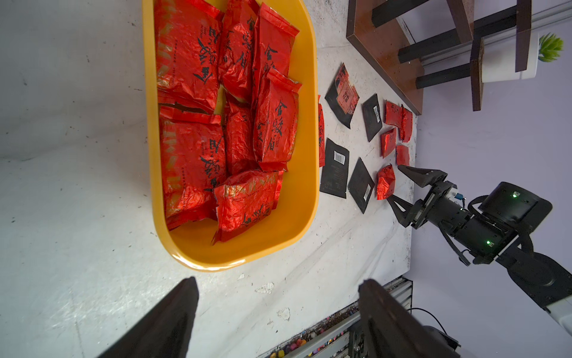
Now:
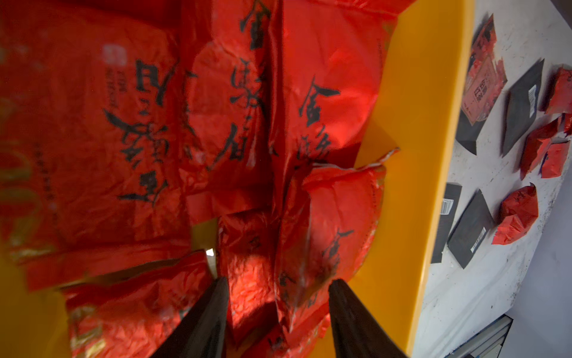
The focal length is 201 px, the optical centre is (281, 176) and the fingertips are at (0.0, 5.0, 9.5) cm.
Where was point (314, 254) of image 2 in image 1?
[271, 109]
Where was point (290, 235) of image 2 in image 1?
[263, 100]
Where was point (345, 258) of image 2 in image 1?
[285, 119]
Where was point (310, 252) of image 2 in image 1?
[269, 108]
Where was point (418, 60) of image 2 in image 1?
[303, 52]
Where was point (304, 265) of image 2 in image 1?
[270, 113]
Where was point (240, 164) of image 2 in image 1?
[242, 70]
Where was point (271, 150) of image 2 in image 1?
[253, 69]
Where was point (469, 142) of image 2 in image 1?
[346, 123]
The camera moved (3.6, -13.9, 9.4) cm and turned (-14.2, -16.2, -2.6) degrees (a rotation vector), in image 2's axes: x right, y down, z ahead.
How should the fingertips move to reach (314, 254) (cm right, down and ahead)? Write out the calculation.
In image 1: (271, 109)
Lens distortion: small, but non-square pixels can throw off triangulation
Depth ≈ 8.0 cm
Right of the camera ≈ 1.3 cm
Down from the camera ≈ 2.9 cm
Offset = (right, down, depth) - fingertips = (1.3, 2.9, 8.0) - (0.0, 5.0, 9.5) = (1.3, -2.1, -1.5) cm
Would closing now pinch that exact spot? no
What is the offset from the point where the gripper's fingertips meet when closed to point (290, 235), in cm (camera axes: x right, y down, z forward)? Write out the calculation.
In image 1: (263, 100)
Lens distortion: small, but non-square pixels can throw off triangulation
Depth ≈ 7.9 cm
Right of the camera = (x - centre x) × depth / focal length = (290 - 281) × 7.9 / 201 = 0.4 cm
Down from the camera = (y - centre y) × depth / focal length = (235 - 176) × 7.9 / 201 = 2.3 cm
Offset = (right, down, depth) - fingertips = (0.4, 2.3, 7.9) - (0.0, 5.0, 9.5) = (0.4, -2.7, -1.6) cm
Would closing now pinch that exact spot? no
